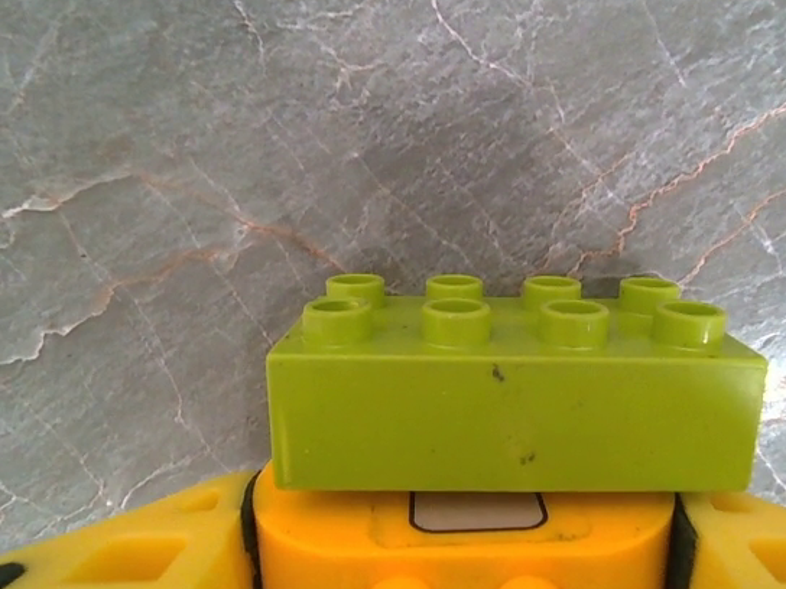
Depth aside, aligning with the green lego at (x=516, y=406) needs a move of 7 mm right and 29 mm up.
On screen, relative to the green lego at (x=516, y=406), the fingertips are lower.
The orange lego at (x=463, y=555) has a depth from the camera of 68 mm.
